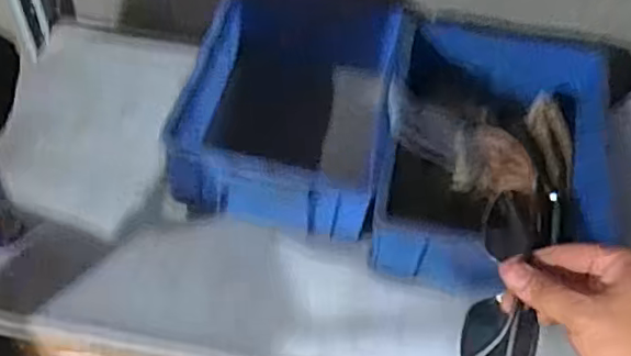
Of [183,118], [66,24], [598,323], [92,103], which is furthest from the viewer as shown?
[66,24]

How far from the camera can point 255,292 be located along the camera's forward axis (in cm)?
78.5

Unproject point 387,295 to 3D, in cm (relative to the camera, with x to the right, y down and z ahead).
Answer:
(8.5, 13.8, 78.5)

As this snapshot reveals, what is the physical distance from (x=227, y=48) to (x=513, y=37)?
1.244ft

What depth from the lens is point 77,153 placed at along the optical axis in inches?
33.93

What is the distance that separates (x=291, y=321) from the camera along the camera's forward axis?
0.78 m

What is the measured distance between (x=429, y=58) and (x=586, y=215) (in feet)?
0.94

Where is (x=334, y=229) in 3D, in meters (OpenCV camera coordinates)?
(0.023, 0.062, 0.807)

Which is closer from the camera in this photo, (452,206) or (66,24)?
(452,206)

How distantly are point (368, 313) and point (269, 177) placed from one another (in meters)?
0.20

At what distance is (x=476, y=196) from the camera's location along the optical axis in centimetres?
80.0

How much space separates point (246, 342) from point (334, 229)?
16.9cm

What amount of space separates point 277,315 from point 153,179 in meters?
0.25

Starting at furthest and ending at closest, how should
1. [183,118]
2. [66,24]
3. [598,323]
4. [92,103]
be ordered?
[66,24]
[92,103]
[183,118]
[598,323]

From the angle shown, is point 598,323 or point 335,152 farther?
point 335,152

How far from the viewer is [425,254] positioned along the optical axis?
0.76 metres

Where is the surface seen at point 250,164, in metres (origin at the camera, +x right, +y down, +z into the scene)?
(-0.078, -0.016, 0.795)

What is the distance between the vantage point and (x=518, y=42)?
88.3 cm

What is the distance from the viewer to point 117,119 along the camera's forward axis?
0.91 meters

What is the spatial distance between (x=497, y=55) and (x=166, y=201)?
47.7cm

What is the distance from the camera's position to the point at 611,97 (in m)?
0.83

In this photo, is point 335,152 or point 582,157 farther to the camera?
point 335,152

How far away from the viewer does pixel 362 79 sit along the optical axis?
95.6cm
